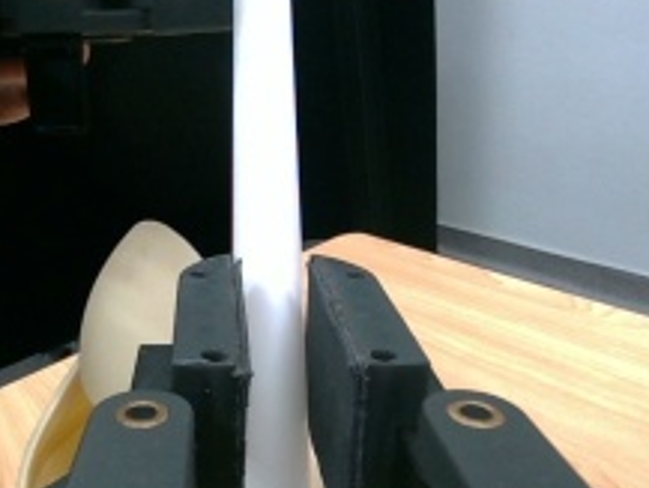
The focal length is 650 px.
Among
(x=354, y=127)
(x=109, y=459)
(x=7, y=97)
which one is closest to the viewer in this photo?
(x=109, y=459)

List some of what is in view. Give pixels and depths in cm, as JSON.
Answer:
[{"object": "white stick", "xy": [267, 136], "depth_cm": 10.1}]

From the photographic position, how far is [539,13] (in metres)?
1.68

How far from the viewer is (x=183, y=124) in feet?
4.97

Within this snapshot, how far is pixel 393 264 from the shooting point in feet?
2.27

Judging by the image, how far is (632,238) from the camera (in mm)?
1693

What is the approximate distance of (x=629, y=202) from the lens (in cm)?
166.6

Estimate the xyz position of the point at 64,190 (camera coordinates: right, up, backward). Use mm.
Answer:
(-572, 120, -1365)

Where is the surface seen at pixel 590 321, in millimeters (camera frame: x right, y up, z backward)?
(207, -63, -554)

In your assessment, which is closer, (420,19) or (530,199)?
(420,19)

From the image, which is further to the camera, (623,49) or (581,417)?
(623,49)

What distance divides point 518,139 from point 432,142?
12.02 inches

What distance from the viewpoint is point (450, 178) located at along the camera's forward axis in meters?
2.07

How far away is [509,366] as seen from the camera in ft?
1.67

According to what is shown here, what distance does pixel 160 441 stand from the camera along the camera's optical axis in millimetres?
62

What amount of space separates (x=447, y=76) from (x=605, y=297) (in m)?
0.73

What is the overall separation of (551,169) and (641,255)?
29.9 centimetres

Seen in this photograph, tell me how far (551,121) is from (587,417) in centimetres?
141.7
